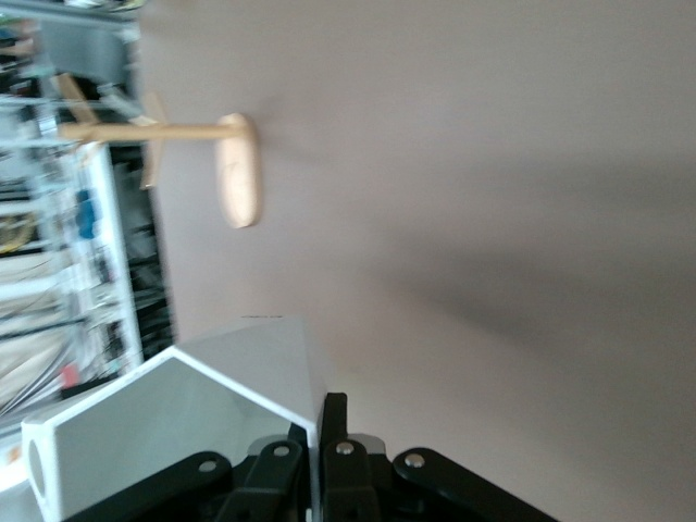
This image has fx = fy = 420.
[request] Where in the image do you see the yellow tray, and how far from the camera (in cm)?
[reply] The camera can't see the yellow tray from here.
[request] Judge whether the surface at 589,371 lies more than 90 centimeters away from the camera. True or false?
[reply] false
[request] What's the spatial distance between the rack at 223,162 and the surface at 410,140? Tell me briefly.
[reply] ~54 centimeters
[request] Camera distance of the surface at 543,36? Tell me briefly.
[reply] Around 33 centimeters.
